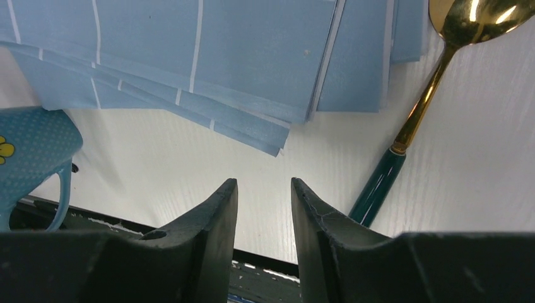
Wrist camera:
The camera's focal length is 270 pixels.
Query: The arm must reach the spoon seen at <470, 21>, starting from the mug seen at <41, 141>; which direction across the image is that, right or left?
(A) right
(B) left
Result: A
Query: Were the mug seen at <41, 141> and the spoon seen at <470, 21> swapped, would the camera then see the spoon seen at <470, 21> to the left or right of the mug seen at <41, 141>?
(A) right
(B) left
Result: B
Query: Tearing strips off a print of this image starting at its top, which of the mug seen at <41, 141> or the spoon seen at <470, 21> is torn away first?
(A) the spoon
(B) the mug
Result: A
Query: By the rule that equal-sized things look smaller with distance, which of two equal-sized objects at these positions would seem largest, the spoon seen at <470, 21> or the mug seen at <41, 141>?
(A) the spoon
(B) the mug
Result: A
